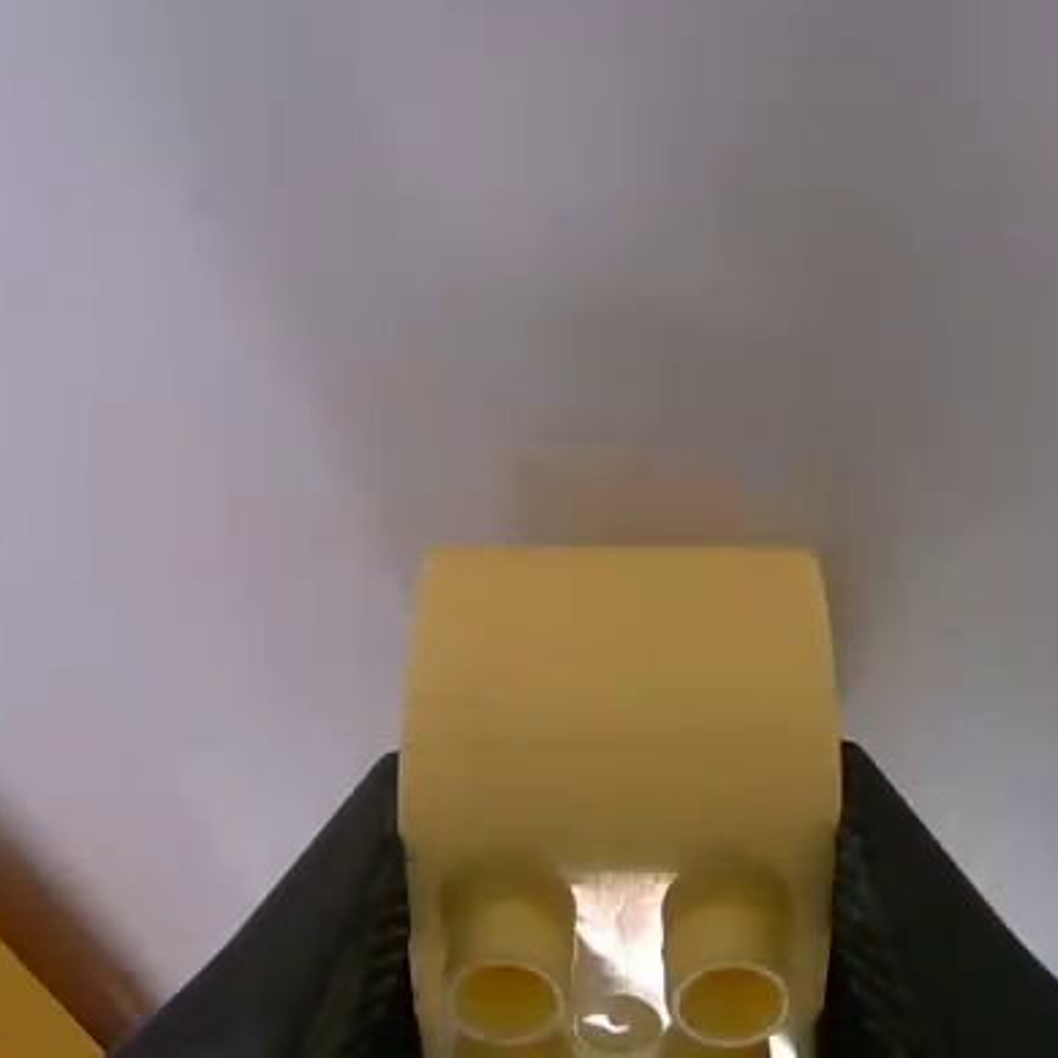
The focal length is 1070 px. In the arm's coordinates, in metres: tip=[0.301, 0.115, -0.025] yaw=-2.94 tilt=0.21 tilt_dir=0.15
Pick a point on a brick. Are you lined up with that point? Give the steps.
Brick: at (621, 705)
Going straight down, the gripper lands at: (625, 808)
Offset right in the image: about 0.002 m
Offset up in the image: about 0.020 m
Image right, in the arm's axes = (cos(yaw), sin(yaw)) = (cos(-2.94), sin(-2.94)) = (-0.980, -0.200)
Image up, in the arm's axes = (-sin(yaw), cos(yaw)) = (0.200, -0.980)
Move = offset right * image right + offset up * image up = 0.002 * (-0.980, -0.200) + 0.020 * (0.200, -0.980) = (0.002, -0.020) m
Goal = tip + move = (0.301, 0.115) + (0.002, -0.020) = (0.303, 0.095) m
Length of the move = sqrt(0.002^2 + (-0.020)^2) = 0.02010 m
Lined up (within 0.02 m)? 0.02010 >= 0.02, so no
